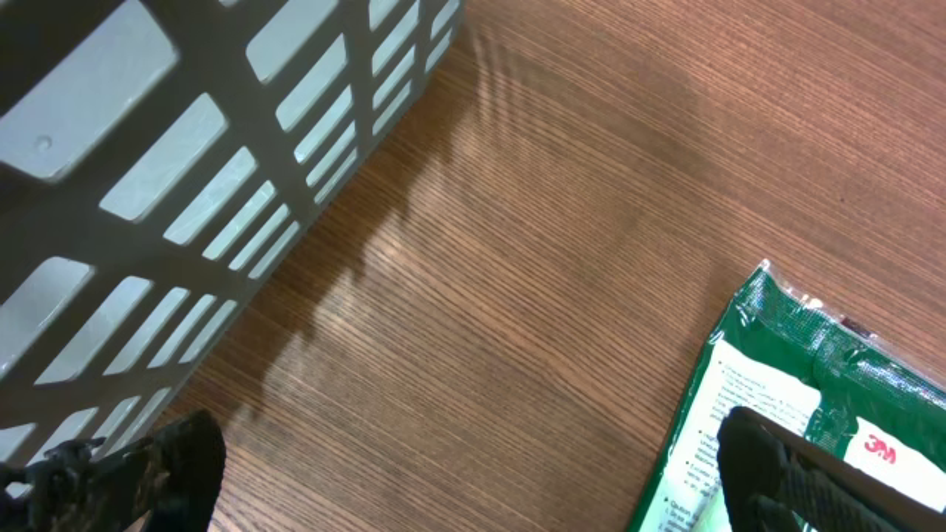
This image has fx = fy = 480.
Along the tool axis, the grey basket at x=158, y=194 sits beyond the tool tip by 15mm.
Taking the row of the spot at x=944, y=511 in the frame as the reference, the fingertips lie above it.
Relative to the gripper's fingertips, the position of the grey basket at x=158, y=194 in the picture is higher.
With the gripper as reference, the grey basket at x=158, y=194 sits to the left.
